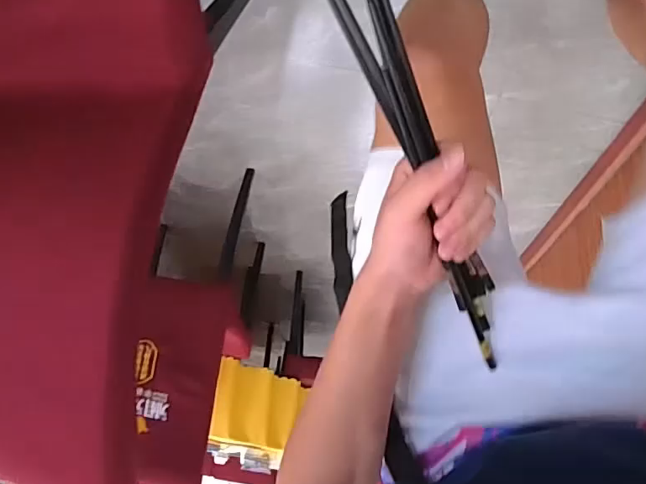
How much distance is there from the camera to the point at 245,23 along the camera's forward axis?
108.3cm

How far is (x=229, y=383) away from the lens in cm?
182.7

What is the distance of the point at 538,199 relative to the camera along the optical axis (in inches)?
56.70

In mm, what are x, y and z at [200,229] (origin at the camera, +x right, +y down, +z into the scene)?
(-480, -43, 1965)

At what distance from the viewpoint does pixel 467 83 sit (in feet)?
1.477

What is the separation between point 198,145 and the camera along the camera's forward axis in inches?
60.60

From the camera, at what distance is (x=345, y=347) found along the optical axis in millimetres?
394

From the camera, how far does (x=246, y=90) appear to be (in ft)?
4.204

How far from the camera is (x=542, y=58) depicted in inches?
39.07

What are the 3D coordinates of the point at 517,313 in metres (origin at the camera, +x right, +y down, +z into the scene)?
(0.155, 0.060, 0.393)

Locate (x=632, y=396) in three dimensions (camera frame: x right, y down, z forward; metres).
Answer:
(0.262, 0.144, 0.381)

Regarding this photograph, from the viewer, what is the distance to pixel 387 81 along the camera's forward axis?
0.304 metres
